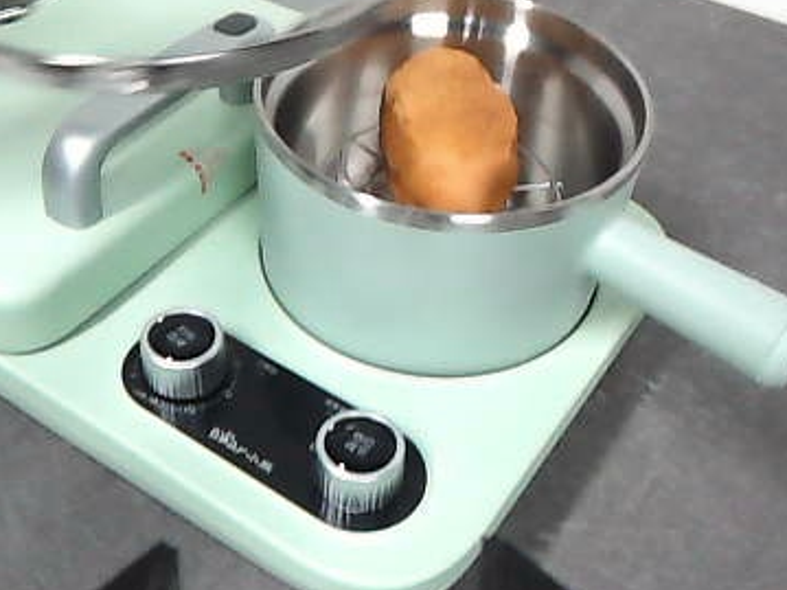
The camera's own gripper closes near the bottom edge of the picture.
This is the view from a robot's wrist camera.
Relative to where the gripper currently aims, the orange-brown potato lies 0.047 m right and 0.014 m up.
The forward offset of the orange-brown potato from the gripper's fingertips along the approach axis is 0.284 m.
